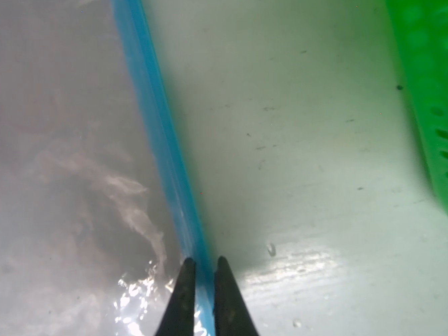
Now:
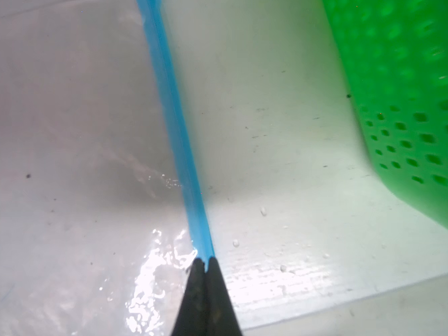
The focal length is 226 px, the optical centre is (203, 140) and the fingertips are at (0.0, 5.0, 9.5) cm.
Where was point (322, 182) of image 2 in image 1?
[355, 211]
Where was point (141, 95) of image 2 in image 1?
[104, 78]
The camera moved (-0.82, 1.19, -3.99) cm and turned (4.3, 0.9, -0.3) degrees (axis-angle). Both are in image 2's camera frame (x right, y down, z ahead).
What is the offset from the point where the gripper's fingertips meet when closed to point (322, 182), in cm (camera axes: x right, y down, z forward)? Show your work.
Same point in image 1: (355, 211)
Lens distortion: small
With the camera's turn undone = (355, 211) rotated by (-4.3, -0.9, 0.3) degrees = (353, 230)
Shift in y = 230 - 182 = 48 px
Pixels from centre = 230 - 140 = 90 px
Depth = (focal length * move down - pixels from centre * move ahead) / shift = (226 * 1.19 - 90 * (-3.99)) / 48 = (268.94 - (-359.1)) / 48 = 628.04 / 48 = 13.1 cm
Right of the camera = (x - centre x) * depth / focal length = (322 - 203) * 13.1 / 226 = 6.9 cm
Down from the camera = (y - centre y) * depth / focal length = (182 - 140) * 13.1 / 226 = 2.4 cm
From the fingertips = (right, down, depth) - fingertips = (6.9, 2.4, 13.1) - (0.0, 5.0, 9.5) = (6.9, -2.6, 3.6) cm
Would the fingertips close on that exact spot? no
